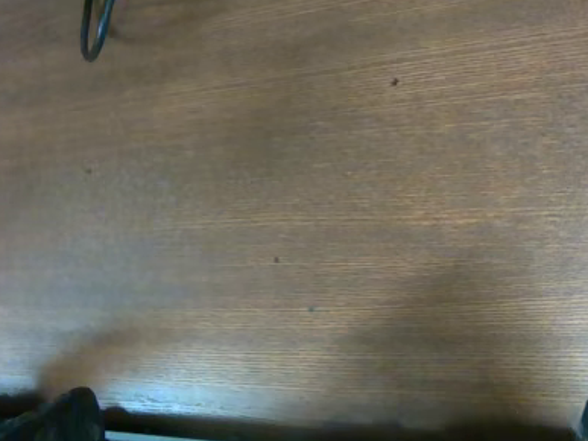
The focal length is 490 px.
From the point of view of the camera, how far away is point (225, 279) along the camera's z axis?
37.2 cm

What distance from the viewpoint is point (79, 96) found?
435 millimetres

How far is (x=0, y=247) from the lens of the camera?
467 mm

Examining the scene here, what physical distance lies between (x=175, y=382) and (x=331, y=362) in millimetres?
131

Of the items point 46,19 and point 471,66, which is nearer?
point 471,66

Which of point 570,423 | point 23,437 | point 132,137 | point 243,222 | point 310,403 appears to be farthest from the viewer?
point 132,137

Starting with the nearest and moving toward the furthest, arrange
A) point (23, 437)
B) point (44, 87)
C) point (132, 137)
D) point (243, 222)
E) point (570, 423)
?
point (23, 437) → point (570, 423) → point (243, 222) → point (132, 137) → point (44, 87)

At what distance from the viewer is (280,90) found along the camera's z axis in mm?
358

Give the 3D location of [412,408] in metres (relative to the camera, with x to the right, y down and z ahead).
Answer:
(0.078, 0.123, 0.313)

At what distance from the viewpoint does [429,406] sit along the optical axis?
0.31m

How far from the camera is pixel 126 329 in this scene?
408 mm

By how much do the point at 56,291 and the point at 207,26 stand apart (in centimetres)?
25.4

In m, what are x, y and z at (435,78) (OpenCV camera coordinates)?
(0.092, -0.092, 0.313)

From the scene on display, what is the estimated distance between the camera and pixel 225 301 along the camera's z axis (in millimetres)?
372

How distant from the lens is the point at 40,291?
44.7 cm

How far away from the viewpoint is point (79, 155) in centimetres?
43.3

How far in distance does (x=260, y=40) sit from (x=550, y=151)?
0.21m

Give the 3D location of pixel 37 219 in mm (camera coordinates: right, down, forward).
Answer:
(-221, 0, 450)

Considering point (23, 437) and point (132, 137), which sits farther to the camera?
point (132, 137)

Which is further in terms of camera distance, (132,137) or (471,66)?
(132,137)

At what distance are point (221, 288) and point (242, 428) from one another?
0.10 metres

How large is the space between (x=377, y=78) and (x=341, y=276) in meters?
0.14

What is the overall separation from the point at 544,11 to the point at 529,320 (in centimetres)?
18.8
